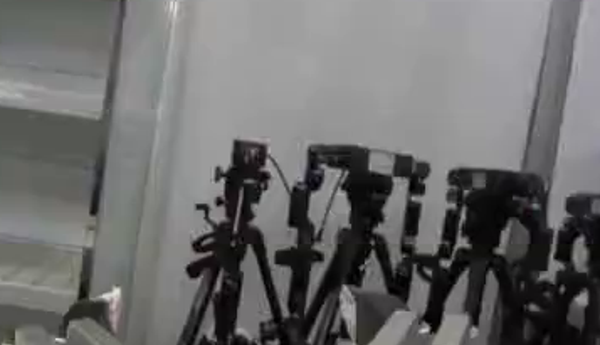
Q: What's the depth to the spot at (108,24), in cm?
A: 134.9 centimeters
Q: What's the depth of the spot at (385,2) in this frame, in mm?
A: 1621 millimeters
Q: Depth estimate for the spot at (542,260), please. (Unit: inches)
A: 43.9 inches
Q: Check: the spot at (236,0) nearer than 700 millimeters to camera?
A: nope
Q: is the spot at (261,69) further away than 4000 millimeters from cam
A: nope
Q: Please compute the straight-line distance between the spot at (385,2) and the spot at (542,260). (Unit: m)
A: 0.845 meters
